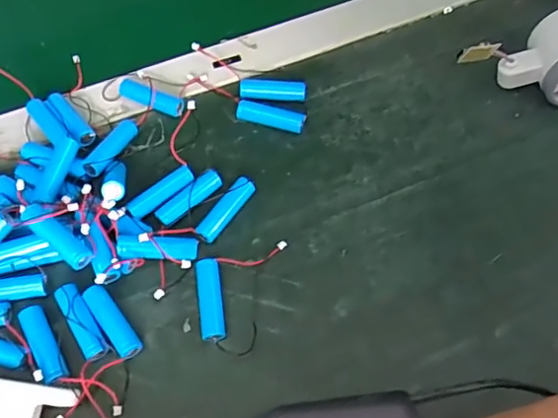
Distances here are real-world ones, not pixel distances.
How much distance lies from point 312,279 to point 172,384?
0.358 feet

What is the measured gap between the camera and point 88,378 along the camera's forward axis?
1.061ft

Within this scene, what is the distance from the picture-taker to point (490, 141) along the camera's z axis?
41.0 centimetres

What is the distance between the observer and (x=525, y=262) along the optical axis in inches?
14.27

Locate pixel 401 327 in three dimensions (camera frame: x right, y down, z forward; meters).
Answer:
(0.078, 0.075, 0.351)

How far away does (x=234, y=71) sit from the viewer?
1.444ft

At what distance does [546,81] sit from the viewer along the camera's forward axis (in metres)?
0.406

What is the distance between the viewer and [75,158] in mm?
390

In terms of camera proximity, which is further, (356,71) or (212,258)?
(356,71)

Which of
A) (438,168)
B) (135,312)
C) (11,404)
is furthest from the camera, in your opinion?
(438,168)

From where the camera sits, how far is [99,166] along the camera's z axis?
1.261ft

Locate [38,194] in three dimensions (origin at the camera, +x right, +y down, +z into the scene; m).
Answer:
(-0.158, -0.009, 0.367)

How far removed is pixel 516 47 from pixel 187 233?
28.9 cm

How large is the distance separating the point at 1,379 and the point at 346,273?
0.217 meters

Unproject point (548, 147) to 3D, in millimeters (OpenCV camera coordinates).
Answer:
(199, -46, 408)

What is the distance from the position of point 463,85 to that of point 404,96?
4.7 centimetres

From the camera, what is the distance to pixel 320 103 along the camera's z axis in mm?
431

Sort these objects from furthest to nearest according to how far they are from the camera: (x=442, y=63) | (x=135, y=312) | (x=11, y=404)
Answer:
(x=442, y=63), (x=135, y=312), (x=11, y=404)

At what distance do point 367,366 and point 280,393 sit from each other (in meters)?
0.056

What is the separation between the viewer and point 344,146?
412 mm

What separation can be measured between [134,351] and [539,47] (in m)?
0.352

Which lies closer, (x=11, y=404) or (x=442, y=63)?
(x=11, y=404)
